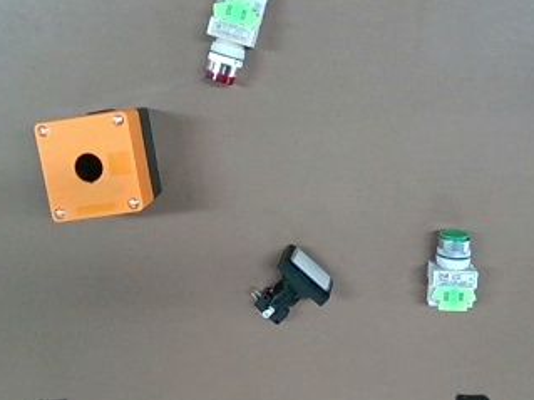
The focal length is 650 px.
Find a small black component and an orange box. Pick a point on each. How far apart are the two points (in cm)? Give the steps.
Small black component: at (305, 282), depth ≈ 53.2 cm
Orange box: at (96, 156), depth ≈ 49.5 cm
Offset in the image plane ≈ 19.0 cm
Depth offset = 53.2 − 49.5 = 3.7 cm
Straight-line distance = √(offset in the image plane² + depth offset²) = √(19.0² + 3.7²) = 19.4 cm
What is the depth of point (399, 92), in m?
0.540
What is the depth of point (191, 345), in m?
0.576
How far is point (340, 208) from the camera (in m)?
0.555
